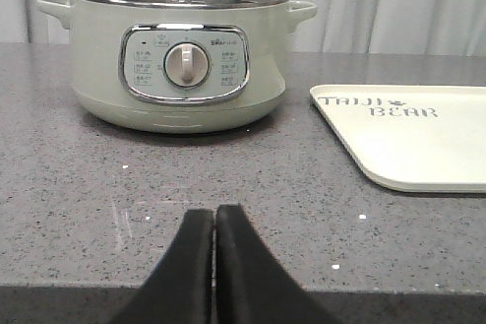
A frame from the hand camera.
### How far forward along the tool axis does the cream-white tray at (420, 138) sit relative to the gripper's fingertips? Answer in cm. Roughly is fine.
Looks like 35 centimeters.

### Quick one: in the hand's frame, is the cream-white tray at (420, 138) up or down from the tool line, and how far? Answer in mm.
The up/down offset of the cream-white tray at (420, 138) from the tool axis, in the end effector's frame, is 132 millimeters down.

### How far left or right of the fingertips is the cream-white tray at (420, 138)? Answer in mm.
220 millimeters right to line up with the cream-white tray at (420, 138).

